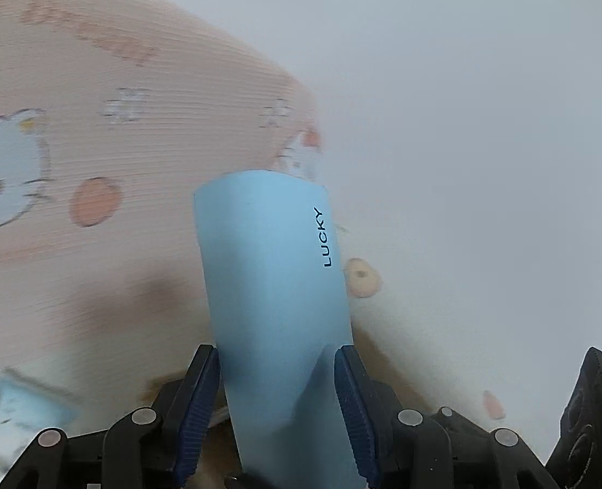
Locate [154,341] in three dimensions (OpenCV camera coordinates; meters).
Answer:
(-0.213, 0.140, 0.437)

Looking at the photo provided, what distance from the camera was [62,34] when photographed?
0.768 feet

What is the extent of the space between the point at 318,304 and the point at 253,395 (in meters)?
0.041

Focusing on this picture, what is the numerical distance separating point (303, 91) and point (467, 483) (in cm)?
61.6

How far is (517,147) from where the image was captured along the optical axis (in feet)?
1.169

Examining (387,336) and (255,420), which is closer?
(255,420)

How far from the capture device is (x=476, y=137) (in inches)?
15.62

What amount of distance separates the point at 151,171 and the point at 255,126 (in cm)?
19.5

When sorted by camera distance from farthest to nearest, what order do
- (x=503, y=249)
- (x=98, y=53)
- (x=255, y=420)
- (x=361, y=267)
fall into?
(x=361, y=267) > (x=503, y=249) > (x=98, y=53) > (x=255, y=420)

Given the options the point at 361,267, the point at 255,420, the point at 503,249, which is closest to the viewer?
the point at 255,420

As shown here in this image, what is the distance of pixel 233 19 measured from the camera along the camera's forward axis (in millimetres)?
428

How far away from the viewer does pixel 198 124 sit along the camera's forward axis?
17.93 inches

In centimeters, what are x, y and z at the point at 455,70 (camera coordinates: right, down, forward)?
(22.2, -25.1, 39.1)

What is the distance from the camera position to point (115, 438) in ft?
0.193

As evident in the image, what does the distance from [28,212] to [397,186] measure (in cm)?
50.5

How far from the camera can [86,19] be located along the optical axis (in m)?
0.246

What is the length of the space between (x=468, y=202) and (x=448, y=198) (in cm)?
3.0

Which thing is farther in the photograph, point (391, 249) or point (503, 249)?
point (391, 249)

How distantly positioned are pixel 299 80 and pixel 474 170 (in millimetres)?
350

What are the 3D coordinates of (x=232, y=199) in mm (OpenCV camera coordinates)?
(-24, -16, 115)

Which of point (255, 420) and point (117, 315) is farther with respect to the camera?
point (117, 315)

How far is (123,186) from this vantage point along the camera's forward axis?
405 millimetres

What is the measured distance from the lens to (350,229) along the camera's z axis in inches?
21.04
